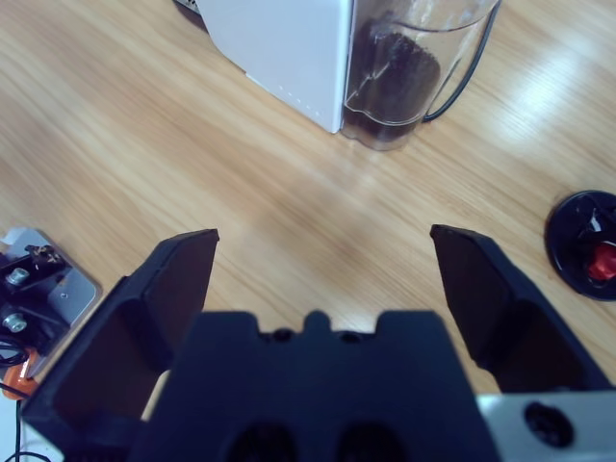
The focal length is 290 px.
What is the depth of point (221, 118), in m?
0.310
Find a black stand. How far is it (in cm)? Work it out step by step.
Pixel: (582, 242)
Opposite edges: (579, 192), (579, 293)
Apparent size = 293 - 192 = 101 px
Physical size ≈ 10.0 cm
Depth = focal length * physical size / apparent size = 290 * 10.0 / 101 = 28.7 cm
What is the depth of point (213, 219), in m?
0.291
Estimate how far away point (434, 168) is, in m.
0.297
